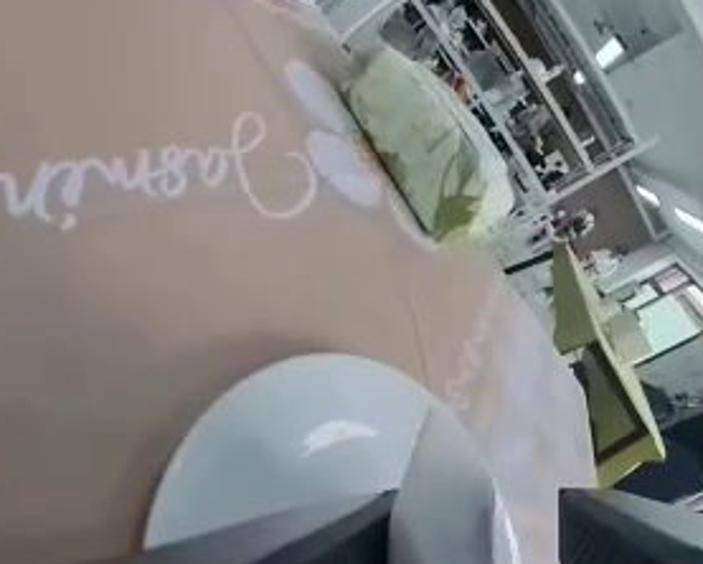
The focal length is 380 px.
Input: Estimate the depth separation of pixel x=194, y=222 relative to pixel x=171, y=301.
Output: approximately 0.022 m
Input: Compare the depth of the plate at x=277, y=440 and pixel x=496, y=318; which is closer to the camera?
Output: the plate at x=277, y=440
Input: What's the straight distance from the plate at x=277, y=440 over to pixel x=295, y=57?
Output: approximately 0.270 m
